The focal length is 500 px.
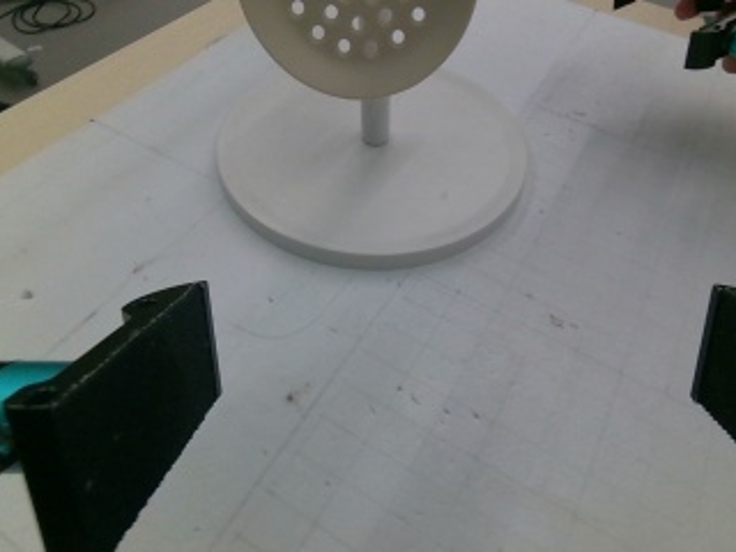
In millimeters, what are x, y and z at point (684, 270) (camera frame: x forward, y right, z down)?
(291, 194, -4)

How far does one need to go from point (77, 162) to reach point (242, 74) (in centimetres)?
14.3

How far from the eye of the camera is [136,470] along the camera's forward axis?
0.230 feet

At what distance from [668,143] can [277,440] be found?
1.149 ft

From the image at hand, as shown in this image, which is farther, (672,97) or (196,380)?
(672,97)

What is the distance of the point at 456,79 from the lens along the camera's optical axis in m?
0.385

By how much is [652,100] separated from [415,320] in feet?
0.991

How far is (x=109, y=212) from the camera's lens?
0.311m

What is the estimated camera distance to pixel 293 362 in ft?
0.822

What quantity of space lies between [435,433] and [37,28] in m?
1.988

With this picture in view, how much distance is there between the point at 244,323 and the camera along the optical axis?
26.5 cm

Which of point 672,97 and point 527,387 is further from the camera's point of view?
point 672,97

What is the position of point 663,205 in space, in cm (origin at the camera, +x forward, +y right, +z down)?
(32.4, 20.1, -4.8)

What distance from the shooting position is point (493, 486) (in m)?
0.215

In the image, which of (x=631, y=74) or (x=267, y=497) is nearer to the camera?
(x=267, y=497)

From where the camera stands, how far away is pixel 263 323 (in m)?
0.265

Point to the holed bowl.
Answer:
(362, 40)

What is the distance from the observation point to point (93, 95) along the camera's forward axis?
0.383 m
